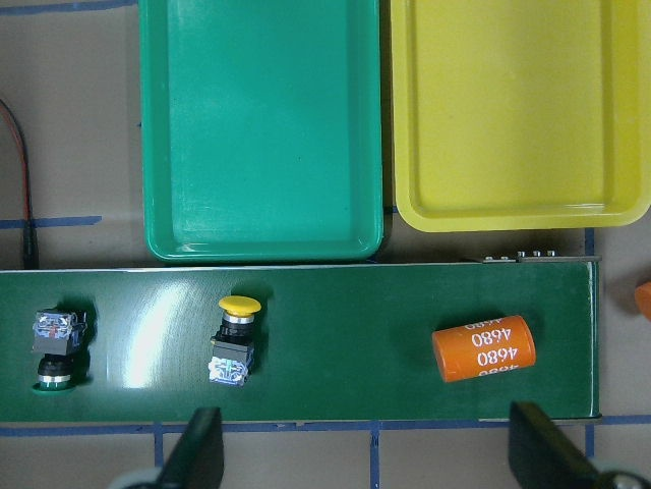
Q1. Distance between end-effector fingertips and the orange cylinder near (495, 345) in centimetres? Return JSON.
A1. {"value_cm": 30.9}

